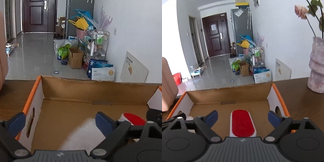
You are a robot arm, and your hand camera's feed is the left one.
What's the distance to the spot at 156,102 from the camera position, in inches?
around 12.8 inches
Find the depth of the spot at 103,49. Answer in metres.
around 1.869 metres
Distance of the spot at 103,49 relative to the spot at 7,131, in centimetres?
around 189.8 centimetres
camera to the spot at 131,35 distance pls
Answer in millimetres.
around 1259 millimetres
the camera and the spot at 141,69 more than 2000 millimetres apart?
no
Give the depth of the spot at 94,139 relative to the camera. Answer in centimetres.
around 25.1 centimetres
